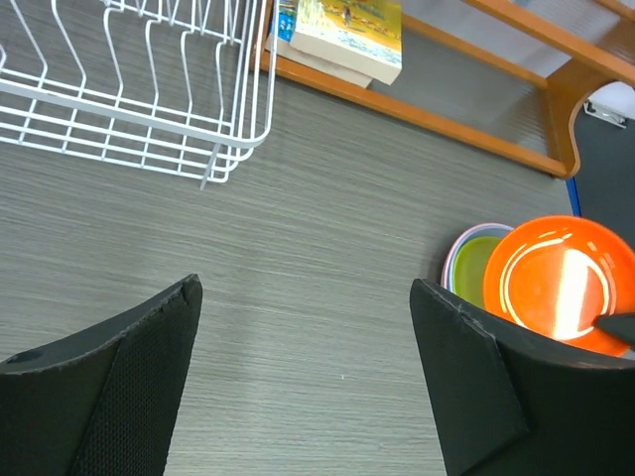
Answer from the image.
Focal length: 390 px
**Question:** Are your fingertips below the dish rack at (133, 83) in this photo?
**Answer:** yes

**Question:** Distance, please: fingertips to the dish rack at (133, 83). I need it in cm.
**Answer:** 33.3

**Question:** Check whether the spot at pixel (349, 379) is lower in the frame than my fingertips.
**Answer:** yes

